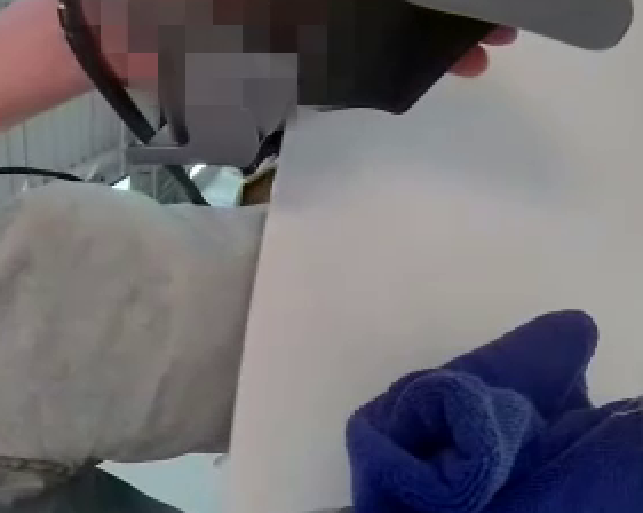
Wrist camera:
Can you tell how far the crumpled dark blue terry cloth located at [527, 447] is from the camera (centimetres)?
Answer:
That's 7.7 centimetres.
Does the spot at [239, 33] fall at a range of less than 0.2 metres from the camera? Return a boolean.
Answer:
true
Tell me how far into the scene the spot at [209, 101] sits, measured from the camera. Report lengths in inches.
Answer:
Roughly 4.8 inches from the viewpoint.
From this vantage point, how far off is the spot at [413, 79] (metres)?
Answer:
Maybe 0.134 metres.
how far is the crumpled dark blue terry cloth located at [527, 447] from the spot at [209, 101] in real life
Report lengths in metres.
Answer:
It's about 0.155 metres.
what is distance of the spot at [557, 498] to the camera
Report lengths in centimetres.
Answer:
Its depth is about 6.5 centimetres.
